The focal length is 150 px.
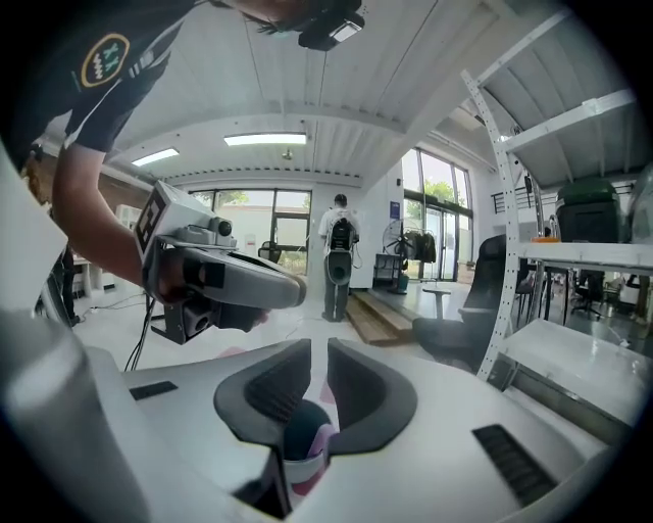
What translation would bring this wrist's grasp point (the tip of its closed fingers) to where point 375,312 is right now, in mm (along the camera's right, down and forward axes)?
(691, 647, 1905)

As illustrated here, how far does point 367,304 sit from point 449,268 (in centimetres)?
333.3

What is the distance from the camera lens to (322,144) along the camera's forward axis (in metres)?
2.288

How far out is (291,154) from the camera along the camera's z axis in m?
2.125

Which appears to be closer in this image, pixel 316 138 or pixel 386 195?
pixel 316 138

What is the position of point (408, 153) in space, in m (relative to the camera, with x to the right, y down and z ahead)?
(2.261, -2.958, 3.433)

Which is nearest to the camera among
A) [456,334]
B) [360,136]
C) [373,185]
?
[456,334]

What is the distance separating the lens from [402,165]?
135.04 inches

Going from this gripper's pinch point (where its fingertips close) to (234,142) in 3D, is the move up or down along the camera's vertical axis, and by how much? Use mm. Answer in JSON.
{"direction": "up", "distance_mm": 1736}

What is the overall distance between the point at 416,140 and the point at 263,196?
3302 millimetres

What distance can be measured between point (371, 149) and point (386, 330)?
9.319 feet

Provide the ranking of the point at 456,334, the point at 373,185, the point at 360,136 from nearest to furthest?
the point at 456,334 → the point at 360,136 → the point at 373,185

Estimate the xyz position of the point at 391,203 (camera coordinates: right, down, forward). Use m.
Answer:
(1.534, -1.360, 3.359)

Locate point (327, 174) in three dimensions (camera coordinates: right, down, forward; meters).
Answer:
(0.014, -1.969, 3.206)

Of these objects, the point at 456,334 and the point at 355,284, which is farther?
the point at 355,284

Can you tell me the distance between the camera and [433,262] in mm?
3161

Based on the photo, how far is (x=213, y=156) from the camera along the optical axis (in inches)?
94.31

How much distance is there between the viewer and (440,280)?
374.5 cm

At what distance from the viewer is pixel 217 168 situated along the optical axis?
110.69 inches

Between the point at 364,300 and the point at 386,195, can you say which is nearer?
the point at 364,300

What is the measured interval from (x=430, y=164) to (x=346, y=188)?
2.840m

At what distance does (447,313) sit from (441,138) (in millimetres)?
4966

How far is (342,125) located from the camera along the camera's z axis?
72.21 inches

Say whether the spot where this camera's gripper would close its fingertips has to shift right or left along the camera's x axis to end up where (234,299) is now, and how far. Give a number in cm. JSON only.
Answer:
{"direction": "left", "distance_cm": 6.7}

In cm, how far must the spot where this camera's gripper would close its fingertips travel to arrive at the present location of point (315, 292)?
331.4

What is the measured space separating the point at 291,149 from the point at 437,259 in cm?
441.4

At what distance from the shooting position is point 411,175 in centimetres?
347.3
